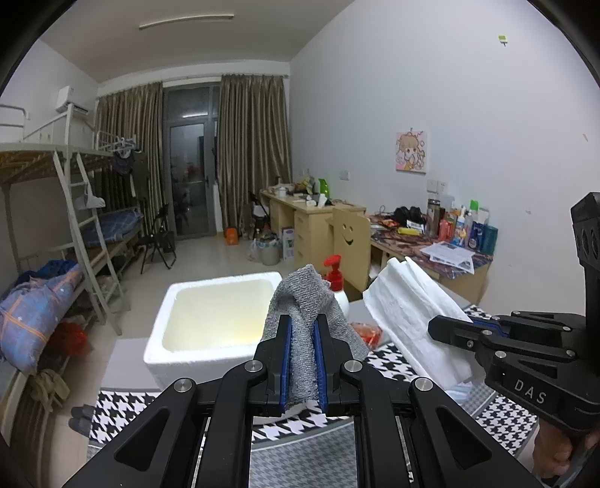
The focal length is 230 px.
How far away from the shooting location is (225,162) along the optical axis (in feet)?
10.406

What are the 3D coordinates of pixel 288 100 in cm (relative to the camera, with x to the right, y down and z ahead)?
(-22.2, -268.8, 317.3)

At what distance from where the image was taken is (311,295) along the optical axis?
117 mm

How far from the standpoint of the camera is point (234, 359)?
0.197 metres

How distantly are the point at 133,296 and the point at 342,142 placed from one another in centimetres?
262.7

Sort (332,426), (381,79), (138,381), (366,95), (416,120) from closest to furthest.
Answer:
(332,426) < (138,381) < (416,120) < (381,79) < (366,95)

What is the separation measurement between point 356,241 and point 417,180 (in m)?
0.699

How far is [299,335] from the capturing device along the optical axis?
0.365 ft

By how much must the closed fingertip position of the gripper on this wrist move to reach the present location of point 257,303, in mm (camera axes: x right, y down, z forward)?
(-70, 32, 226)

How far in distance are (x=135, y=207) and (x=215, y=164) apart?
143.7 centimetres

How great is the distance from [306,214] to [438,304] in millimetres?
1742

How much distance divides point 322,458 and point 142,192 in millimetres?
3580

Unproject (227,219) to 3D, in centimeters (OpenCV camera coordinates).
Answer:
(-116.9, -65.5, 344.5)

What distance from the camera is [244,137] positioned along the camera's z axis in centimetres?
314.4

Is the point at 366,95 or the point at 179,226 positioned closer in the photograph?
the point at 366,95

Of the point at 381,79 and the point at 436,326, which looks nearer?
the point at 436,326

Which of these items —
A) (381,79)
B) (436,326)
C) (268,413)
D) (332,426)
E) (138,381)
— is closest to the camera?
(268,413)

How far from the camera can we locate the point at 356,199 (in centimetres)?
209.6

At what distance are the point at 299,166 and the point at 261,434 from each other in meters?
3.451

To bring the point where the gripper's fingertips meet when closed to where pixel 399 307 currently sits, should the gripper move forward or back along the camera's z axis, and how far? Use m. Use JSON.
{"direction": "forward", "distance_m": 0.039}

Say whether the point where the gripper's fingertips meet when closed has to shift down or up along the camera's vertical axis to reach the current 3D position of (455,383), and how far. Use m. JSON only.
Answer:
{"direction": "down", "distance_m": 0.053}

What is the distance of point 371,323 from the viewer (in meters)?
0.485

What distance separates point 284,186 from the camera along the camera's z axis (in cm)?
285.0

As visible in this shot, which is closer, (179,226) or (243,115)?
(243,115)

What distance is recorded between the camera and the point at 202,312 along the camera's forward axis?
333mm

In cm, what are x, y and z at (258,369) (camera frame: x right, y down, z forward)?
(-1.6, 4.0, 7.8)

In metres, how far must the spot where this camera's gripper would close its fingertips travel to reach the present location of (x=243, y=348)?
0.106
